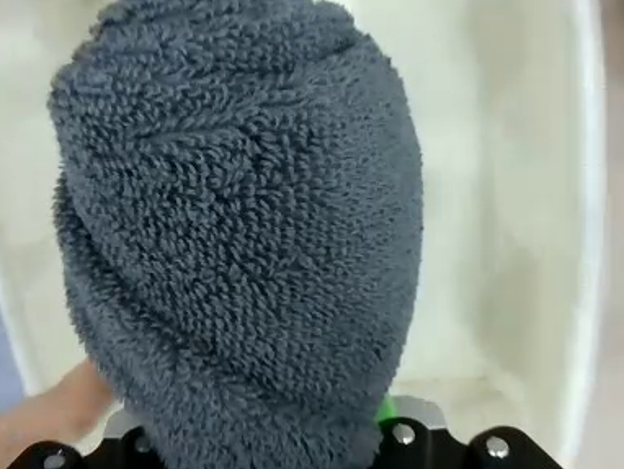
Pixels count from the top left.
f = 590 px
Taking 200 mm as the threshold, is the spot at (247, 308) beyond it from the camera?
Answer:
no
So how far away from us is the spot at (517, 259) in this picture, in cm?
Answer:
I'd say 29.8 cm.
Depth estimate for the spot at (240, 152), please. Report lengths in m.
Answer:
The spot at (240, 152) sits about 0.079 m away.
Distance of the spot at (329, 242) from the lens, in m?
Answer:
About 0.087 m.
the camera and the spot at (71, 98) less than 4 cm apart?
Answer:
no
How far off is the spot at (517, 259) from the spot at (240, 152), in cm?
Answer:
About 24.9 cm apart.
